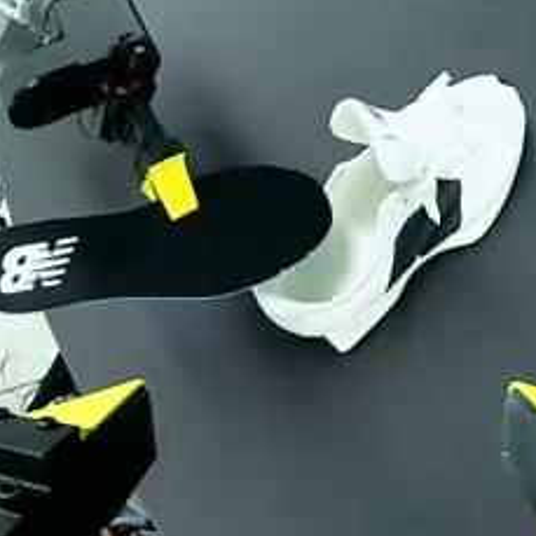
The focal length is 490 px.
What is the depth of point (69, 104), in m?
0.309
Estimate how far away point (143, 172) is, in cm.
31.7
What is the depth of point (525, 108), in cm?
45.1
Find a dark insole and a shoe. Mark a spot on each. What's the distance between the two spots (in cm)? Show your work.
Dark insole: at (265, 216), depth ≈ 34.7 cm
Shoe: at (422, 193), depth ≈ 36.5 cm
Difference across the image ≈ 11.6 cm
Depth difference = 36.5 - 34.7 = 1.8 cm
Straight-line distance = √(difference across the image² + depth difference²) = √(11.6² + 1.8²) = 11.7 cm
